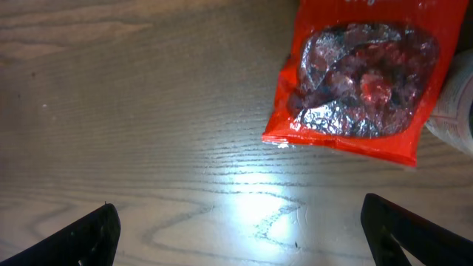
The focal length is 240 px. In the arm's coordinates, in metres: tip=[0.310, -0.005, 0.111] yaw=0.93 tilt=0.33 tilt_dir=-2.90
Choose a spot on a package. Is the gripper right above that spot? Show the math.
Package: pixel (362, 74)
Going straight down, the gripper lands at: (270, 142)
Gap right in the picture ≈ 0.060 m
Gap up in the picture ≈ 0.058 m
Picture right, in the arm's axes = (cos(yaw), sin(yaw)) = (cos(0.93), sin(0.93)) = (0.598, 0.802)
Picture up, in the arm's axes = (-sin(yaw), cos(yaw)) = (-0.802, 0.598)
Move = gap right × picture right + gap up × picture up = 0.060 × (0.598, 0.802) + 0.058 × (-0.802, 0.598) = (-0.011, 0.083) m
Target = tip + move = (0.310, -0.005) + (-0.011, 0.083) = (0.299, 0.078) m
Length of the move = √((-0.011)² + 0.083²) = 0.084 m
Lined up (within 0.02 m)? 0.084 ≥ 0.02, so no
